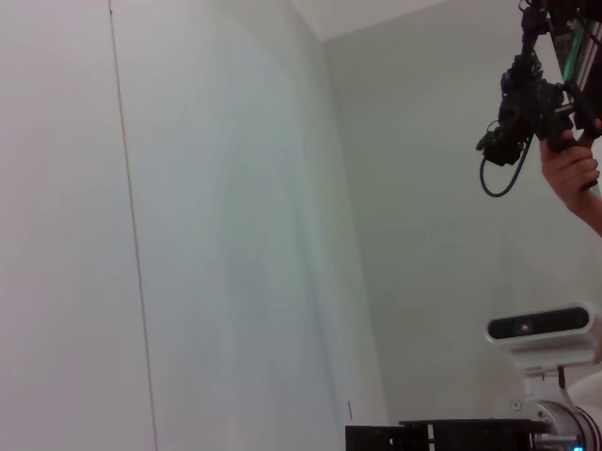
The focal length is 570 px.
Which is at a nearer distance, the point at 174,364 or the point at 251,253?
the point at 174,364

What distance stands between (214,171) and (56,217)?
1.240 feet

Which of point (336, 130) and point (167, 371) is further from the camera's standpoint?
point (336, 130)

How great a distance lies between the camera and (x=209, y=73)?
99.8 cm

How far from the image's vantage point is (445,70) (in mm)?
1741

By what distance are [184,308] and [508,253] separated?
3.759 ft

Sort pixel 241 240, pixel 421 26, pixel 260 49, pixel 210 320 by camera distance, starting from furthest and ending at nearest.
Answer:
pixel 421 26, pixel 260 49, pixel 241 240, pixel 210 320

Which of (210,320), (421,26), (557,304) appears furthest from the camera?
(421,26)

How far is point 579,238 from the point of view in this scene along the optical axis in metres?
1.58

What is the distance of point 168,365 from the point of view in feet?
2.29

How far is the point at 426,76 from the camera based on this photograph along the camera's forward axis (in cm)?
175.5

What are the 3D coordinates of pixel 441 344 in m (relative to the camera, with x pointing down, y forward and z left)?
(0.333, 1.642, -0.419)

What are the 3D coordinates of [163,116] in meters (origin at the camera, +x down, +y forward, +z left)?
(-0.160, 0.821, 0.188)

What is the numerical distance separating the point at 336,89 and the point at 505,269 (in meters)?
0.76

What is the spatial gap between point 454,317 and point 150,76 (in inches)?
45.59

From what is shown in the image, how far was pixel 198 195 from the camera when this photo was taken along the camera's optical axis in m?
0.86

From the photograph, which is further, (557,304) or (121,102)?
(557,304)

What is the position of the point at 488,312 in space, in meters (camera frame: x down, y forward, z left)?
(0.238, 1.619, -0.544)

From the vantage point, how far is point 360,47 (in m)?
1.83

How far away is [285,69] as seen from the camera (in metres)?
1.43

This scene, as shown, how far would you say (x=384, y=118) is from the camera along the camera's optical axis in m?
1.78

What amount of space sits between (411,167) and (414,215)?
14.7 centimetres

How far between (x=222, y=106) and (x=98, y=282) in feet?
1.62
